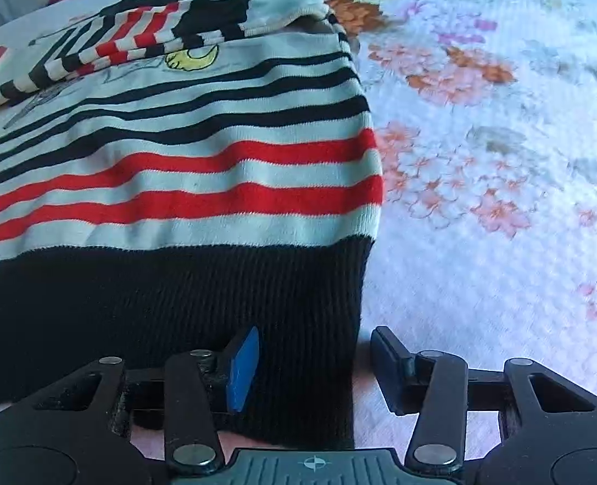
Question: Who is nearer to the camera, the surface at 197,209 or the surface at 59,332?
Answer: The surface at 59,332

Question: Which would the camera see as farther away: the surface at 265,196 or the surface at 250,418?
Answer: The surface at 265,196

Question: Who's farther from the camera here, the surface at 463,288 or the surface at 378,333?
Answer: The surface at 463,288

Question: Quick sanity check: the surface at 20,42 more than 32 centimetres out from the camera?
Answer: Yes

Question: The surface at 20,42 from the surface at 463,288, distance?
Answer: ~72.8 centimetres

